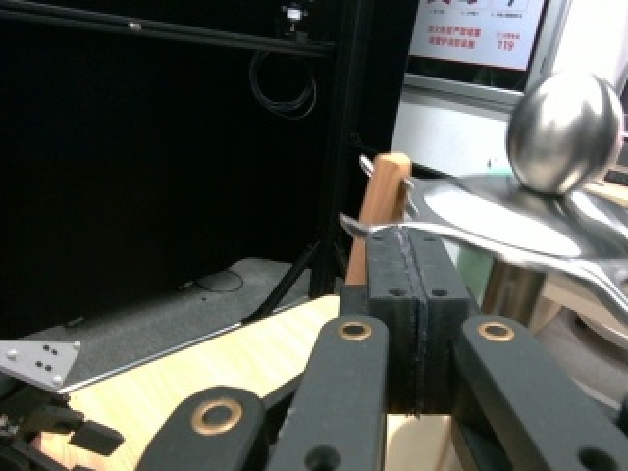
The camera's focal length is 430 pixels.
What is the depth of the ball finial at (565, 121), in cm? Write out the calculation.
Real size ≈ 3.5 cm
Opposite edges: (565, 71), (565, 193)
Apparent size = 193 − 71 = 122 px
Depth = focal length × real size / apparent size = 430 × 3.5 / 122 = 12.3 cm
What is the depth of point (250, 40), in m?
1.286
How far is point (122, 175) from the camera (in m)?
1.309
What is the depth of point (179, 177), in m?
1.450
